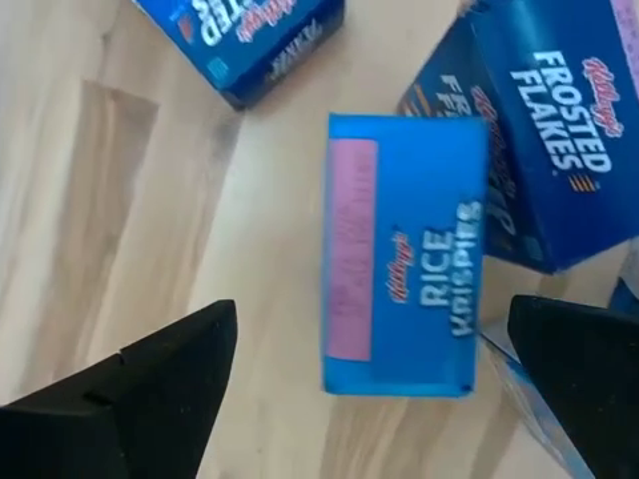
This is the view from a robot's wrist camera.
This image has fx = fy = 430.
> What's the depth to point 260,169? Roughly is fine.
23cm
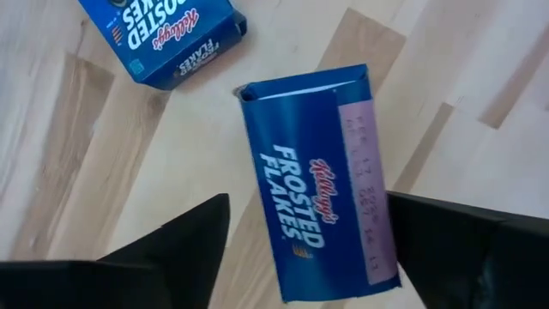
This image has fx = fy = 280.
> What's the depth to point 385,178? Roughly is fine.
21cm
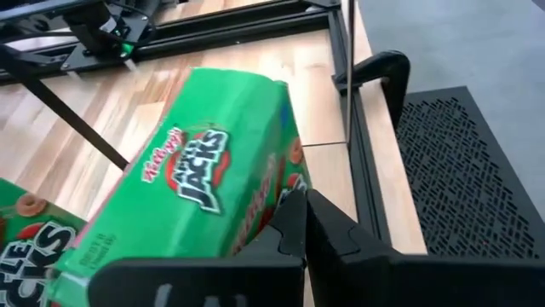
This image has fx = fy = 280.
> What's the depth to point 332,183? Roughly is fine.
20cm
